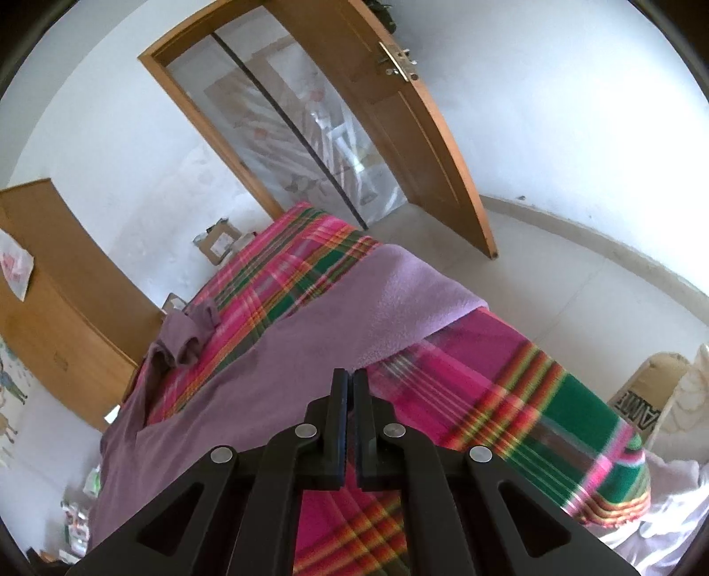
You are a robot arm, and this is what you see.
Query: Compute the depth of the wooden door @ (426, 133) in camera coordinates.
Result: 89.6 centimeters
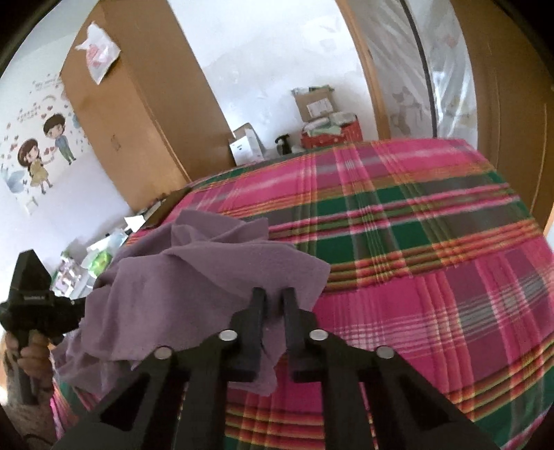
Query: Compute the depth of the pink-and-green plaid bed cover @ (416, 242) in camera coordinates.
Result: 17.4 centimeters
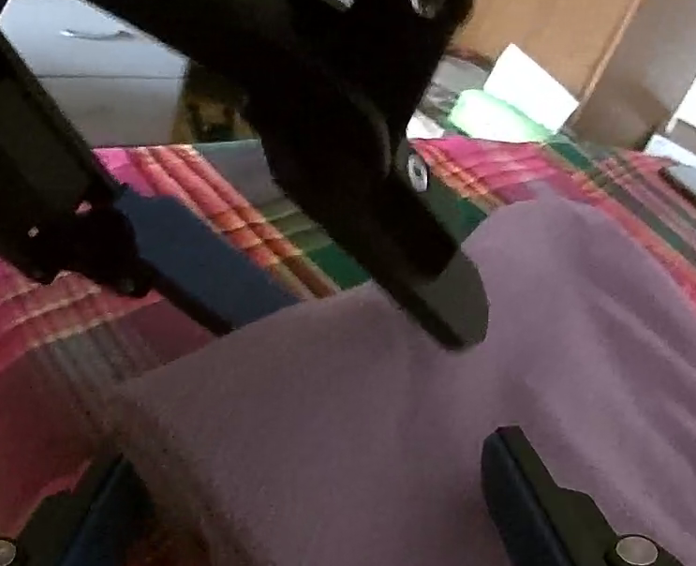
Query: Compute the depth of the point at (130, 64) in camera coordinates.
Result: 87.1 centimeters
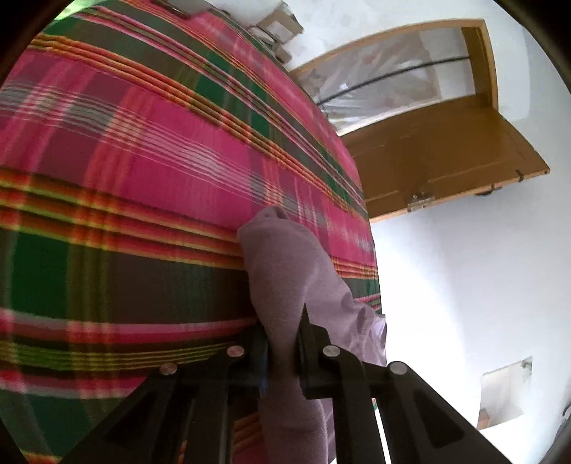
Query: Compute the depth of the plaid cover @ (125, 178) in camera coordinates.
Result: 9.9 centimeters
